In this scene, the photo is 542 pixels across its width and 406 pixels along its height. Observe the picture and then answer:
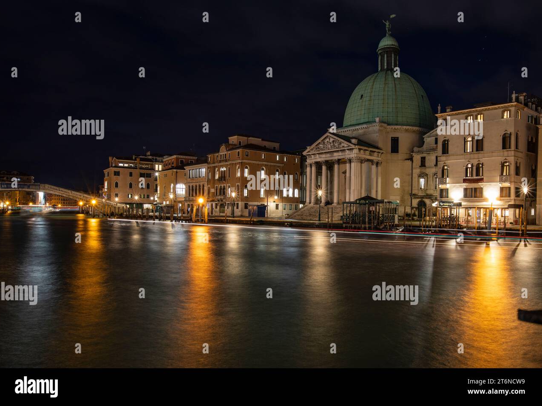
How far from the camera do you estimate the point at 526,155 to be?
172 ft

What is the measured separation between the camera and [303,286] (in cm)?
1172

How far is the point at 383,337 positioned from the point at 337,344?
1014 millimetres

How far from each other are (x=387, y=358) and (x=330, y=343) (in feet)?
3.32

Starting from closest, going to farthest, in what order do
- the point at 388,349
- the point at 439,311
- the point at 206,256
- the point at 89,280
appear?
the point at 388,349, the point at 439,311, the point at 89,280, the point at 206,256

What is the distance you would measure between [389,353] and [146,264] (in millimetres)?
12280

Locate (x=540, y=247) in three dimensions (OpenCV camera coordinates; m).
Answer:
(17.38, 2.87, 25.44)

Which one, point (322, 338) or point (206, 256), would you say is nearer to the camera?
point (322, 338)

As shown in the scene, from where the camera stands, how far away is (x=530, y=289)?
11622 millimetres

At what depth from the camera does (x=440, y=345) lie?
6707 millimetres

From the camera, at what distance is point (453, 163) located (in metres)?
56.8

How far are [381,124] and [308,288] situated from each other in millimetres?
68108

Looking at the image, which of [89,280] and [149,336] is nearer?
[149,336]

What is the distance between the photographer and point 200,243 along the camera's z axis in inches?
1038

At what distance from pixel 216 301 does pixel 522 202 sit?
53.7m

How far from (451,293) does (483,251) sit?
1419 cm

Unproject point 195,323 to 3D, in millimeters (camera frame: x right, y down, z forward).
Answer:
(-1496, 2406, 7828)

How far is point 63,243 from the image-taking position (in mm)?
25307

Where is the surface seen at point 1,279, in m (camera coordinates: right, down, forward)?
(-8.75, 2.48, 12.78)

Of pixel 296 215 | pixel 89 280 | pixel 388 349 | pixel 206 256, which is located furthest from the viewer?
pixel 296 215

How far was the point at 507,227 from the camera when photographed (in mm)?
46795

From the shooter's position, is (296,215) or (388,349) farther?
(296,215)

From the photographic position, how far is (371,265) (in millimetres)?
16558
